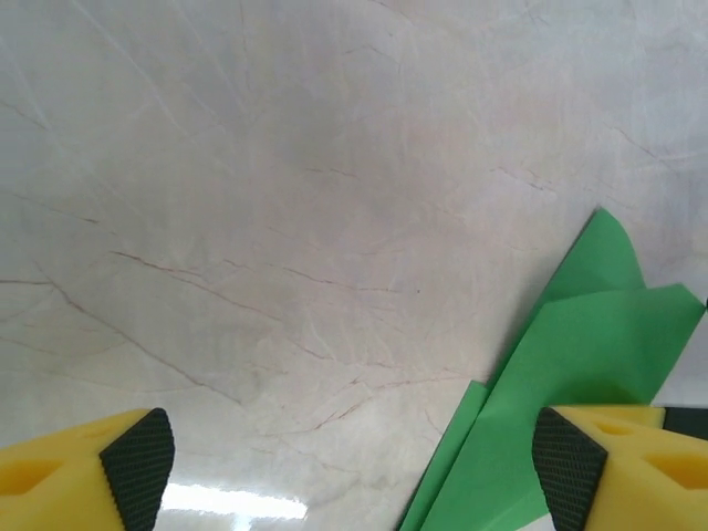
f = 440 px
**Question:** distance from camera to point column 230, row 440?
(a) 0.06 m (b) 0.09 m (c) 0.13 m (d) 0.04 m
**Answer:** (c) 0.13 m

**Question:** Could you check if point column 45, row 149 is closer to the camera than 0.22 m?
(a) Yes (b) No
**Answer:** (a) Yes

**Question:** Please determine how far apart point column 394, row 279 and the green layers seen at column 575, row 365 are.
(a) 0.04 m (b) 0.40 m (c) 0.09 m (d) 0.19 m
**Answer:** (c) 0.09 m

